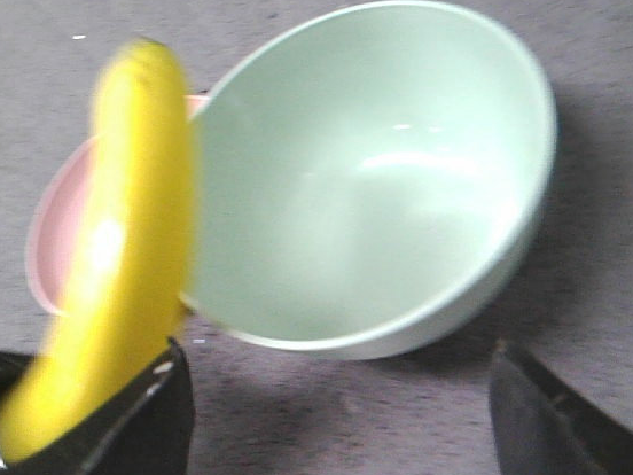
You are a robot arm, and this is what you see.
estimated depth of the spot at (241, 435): 32.2 cm
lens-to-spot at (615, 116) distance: 31.8 cm
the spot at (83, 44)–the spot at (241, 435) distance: 51.1 cm
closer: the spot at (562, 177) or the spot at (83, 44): The spot at (562, 177)
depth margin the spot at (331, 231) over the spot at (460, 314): 12.4 cm
